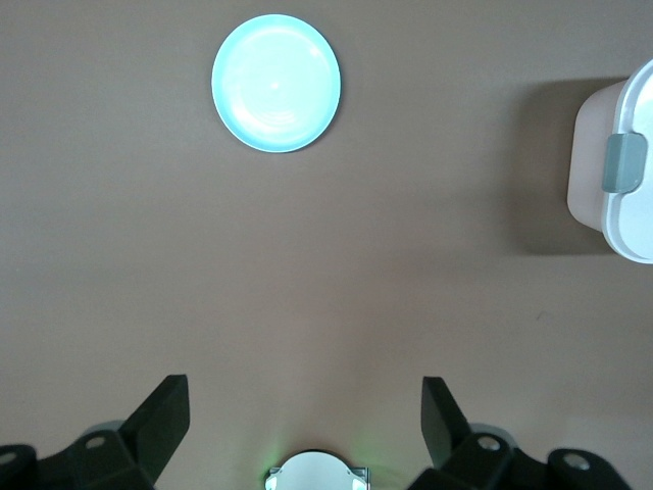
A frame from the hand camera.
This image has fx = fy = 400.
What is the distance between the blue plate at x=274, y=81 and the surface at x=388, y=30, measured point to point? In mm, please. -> 176 millimetres
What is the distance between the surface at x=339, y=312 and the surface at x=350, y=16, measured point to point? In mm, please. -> 448 millimetres
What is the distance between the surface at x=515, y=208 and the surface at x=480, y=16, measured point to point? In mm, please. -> 280 millimetres
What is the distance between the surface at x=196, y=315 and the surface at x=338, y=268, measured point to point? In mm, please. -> 257 millimetres
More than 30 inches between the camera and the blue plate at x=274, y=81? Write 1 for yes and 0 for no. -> 0
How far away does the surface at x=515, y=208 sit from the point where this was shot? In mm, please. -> 608 millimetres
